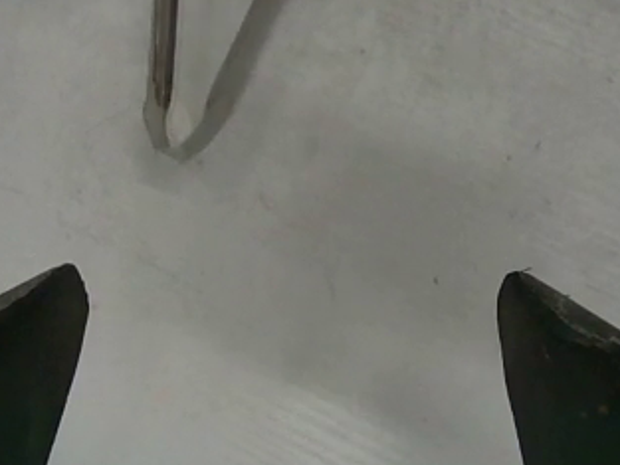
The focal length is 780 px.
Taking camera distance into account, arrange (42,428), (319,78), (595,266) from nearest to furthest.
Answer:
(42,428) → (595,266) → (319,78)

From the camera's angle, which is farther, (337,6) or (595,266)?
(337,6)

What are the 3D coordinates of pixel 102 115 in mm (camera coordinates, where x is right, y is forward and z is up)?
(-79, 295, 45)

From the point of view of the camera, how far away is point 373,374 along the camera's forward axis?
0.27 metres

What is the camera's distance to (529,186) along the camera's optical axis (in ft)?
0.87

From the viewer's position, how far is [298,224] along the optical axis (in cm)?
27.9

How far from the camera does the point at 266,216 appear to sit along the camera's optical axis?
0.922 ft

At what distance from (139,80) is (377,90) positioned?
0.297 ft

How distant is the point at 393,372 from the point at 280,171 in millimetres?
82

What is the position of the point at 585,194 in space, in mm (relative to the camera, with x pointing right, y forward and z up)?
(94, 263, 13)

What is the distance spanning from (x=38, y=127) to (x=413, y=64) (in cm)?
14.5

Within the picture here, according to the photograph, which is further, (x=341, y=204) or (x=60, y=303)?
(x=341, y=204)

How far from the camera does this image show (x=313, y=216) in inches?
10.95

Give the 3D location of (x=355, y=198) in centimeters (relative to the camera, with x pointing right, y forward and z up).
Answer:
(1.6, 27.6, 1.2)

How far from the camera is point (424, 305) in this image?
26.9 cm

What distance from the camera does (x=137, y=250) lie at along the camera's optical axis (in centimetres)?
28.8

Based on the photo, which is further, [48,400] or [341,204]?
[341,204]

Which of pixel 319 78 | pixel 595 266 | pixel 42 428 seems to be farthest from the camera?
pixel 319 78

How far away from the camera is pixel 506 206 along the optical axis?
0.876 ft

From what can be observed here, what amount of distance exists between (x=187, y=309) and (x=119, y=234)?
3.8 cm

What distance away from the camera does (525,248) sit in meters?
0.27

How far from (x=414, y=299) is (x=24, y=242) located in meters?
0.15
